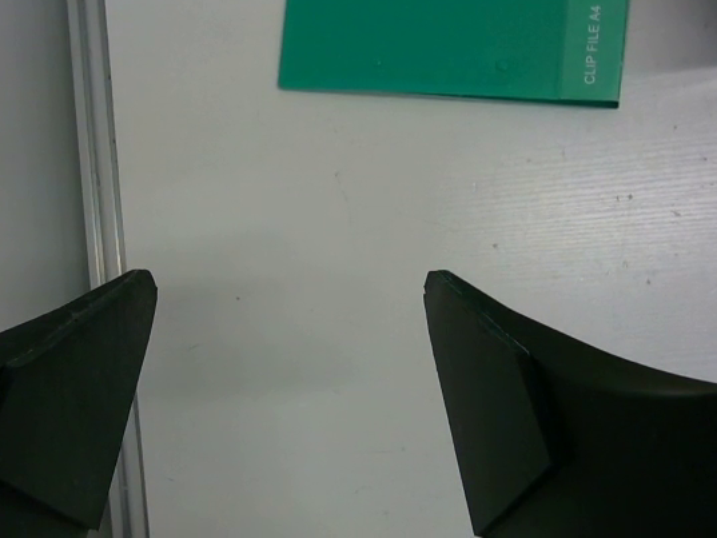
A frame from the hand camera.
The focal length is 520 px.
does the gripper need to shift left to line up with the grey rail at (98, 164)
Yes.
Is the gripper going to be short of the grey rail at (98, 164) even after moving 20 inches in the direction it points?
No.
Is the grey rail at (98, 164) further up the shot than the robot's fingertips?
Yes.
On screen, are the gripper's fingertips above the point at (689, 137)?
No.
